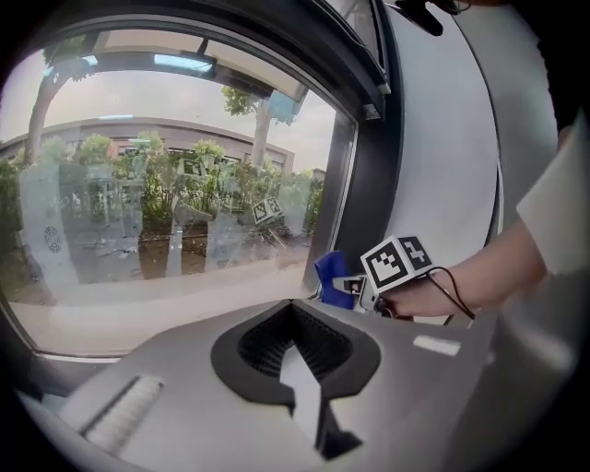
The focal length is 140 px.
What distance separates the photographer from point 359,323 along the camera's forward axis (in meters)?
0.067

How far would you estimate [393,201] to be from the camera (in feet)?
0.991

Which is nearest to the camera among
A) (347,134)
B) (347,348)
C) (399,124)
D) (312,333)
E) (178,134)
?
(347,348)

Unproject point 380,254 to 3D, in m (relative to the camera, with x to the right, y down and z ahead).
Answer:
(0.130, 0.031, 0.189)

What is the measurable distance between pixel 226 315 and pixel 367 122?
48.7 centimetres

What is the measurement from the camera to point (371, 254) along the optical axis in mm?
201

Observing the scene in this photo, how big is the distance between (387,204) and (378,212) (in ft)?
0.102

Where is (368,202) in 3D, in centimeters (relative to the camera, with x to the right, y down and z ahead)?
(19.6, -8.4, 33.5)

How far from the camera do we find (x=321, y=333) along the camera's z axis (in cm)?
7.2

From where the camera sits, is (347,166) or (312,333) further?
(347,166)

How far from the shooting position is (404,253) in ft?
0.538

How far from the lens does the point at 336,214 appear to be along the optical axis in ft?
1.302

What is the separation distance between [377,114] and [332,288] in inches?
18.15

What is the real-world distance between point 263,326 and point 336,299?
28.1cm

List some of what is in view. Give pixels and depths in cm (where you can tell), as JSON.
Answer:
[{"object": "glass", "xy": [156, 212]}, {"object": "cloth", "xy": [333, 275], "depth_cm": 31.6}]

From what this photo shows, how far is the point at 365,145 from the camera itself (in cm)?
31.3

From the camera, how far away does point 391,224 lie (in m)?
0.324

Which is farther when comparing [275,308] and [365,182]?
[365,182]
